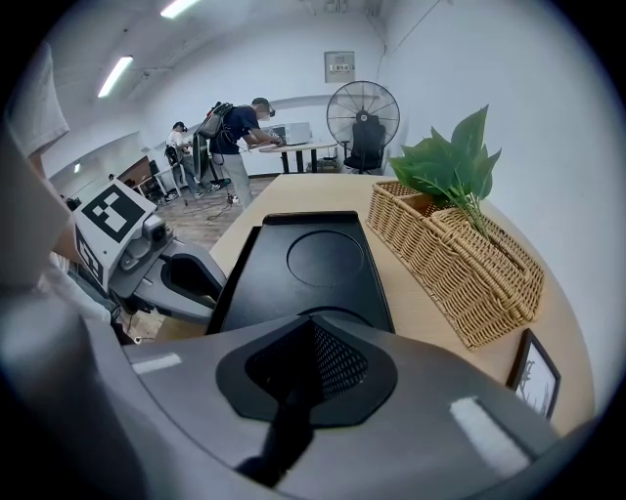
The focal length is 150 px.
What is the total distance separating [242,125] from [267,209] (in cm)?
132.2

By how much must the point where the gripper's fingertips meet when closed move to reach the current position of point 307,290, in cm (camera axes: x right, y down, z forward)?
(0.1, -1.3, 2.2)

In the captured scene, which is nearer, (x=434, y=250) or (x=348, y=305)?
(x=348, y=305)

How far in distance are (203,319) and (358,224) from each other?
21.3 cm

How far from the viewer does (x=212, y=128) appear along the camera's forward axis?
0.894 metres

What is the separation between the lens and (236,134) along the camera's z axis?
1079 millimetres

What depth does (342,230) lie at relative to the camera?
183 mm

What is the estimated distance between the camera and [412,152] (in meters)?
0.169

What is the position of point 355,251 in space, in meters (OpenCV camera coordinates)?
(0.045, 0.006, 0.157)

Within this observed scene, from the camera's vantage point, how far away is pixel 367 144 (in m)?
1.585

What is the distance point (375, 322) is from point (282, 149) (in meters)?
1.656

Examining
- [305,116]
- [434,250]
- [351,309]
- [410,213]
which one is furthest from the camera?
[305,116]

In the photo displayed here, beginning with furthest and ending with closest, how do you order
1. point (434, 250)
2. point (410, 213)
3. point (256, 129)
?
point (256, 129) > point (410, 213) > point (434, 250)

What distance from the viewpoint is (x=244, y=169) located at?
1.345 metres

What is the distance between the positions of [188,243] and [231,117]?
1.501m

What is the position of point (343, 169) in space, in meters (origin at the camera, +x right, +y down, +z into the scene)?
(0.498, -1.303, 2.334)

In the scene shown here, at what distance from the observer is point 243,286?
0.133m

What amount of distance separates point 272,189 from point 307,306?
46.7cm

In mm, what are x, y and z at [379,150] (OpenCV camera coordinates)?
(885, -1306, 1735)

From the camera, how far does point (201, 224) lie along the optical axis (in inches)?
68.26

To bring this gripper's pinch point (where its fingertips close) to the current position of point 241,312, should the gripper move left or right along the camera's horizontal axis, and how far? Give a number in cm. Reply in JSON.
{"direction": "left", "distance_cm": 5.7}

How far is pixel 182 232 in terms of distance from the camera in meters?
1.631

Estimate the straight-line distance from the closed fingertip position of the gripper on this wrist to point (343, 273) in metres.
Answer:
0.054

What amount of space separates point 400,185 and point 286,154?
6.412 feet

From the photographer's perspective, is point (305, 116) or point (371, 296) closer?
point (371, 296)
